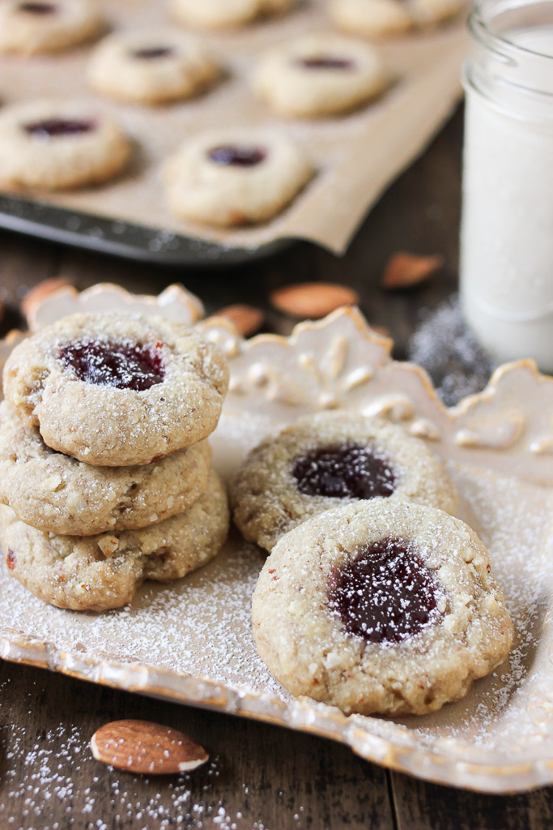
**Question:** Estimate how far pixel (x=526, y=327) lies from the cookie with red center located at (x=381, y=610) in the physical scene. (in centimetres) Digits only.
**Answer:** 15.2

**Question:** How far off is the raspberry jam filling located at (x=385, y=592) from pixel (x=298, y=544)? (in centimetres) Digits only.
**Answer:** 2.1

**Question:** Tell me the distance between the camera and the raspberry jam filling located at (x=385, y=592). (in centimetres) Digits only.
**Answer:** 25.7

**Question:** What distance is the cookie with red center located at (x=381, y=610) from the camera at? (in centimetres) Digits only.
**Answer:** 25.5

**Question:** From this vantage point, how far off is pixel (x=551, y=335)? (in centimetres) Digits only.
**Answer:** 37.8

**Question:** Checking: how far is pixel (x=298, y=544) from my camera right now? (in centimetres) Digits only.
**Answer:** 26.6

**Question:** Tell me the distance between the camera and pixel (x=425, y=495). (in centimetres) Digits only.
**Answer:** 28.8

